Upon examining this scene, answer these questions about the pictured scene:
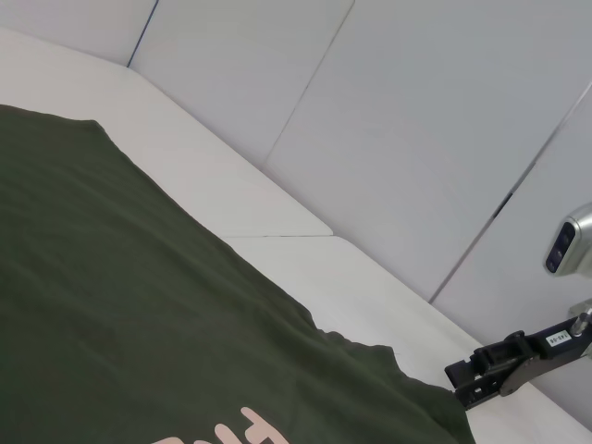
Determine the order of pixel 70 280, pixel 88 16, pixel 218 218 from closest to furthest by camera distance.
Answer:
1. pixel 70 280
2. pixel 218 218
3. pixel 88 16

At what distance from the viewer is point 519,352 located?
22.13 inches

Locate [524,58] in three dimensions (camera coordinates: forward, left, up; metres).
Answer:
(0.780, -0.322, 0.229)

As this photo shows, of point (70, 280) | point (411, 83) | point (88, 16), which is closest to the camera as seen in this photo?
point (70, 280)

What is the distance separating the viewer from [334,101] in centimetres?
93.4

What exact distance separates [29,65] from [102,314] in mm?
558

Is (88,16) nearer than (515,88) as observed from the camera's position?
No

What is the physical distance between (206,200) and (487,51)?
1.471 ft

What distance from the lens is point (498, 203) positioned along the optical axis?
2.634 feet

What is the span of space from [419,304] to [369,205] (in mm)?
181

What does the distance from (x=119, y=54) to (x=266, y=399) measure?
888mm

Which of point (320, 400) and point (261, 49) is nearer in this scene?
point (320, 400)

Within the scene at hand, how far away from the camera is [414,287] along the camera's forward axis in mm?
865

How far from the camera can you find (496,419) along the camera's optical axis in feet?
2.003

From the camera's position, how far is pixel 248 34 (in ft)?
3.324

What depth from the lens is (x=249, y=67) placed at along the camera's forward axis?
3.333 feet

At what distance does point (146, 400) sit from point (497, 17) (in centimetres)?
70.8

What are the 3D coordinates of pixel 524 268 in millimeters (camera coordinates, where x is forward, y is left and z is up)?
(786, -325, -60)

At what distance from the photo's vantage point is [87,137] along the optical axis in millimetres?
686

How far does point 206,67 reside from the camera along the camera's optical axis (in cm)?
106.3

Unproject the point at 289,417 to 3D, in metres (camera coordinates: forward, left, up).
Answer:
(0.417, 0.001, -0.141)

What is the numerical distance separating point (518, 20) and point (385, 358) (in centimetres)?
51.5
